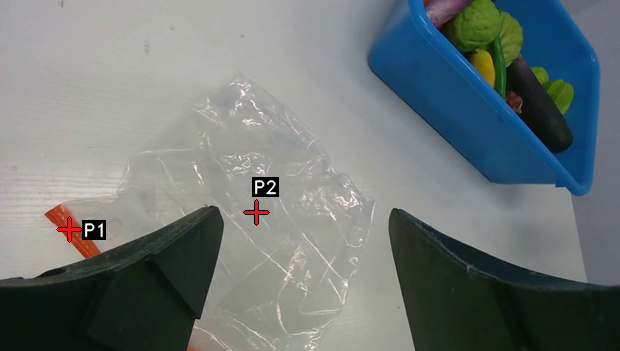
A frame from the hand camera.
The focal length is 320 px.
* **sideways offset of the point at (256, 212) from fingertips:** 5.7 cm left
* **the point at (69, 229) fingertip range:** 22.3 cm
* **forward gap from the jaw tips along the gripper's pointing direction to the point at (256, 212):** 10.3 cm
